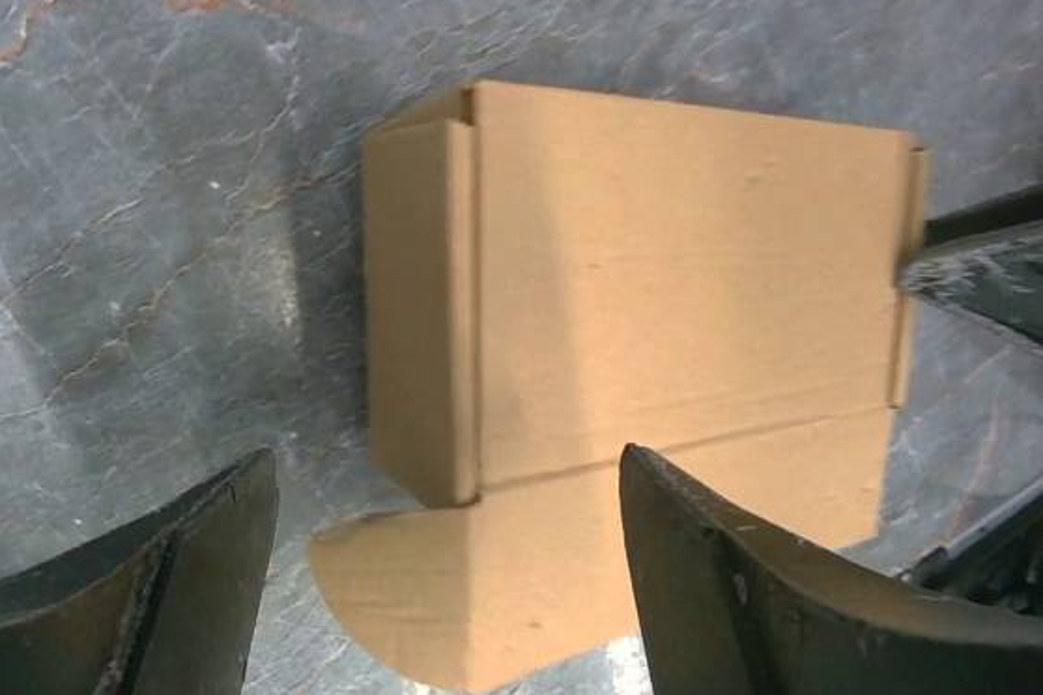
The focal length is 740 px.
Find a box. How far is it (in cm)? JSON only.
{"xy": [670, 312], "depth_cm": 19.0}
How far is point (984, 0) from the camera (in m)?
0.325
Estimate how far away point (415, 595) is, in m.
0.175
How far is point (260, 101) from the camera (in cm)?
18.9
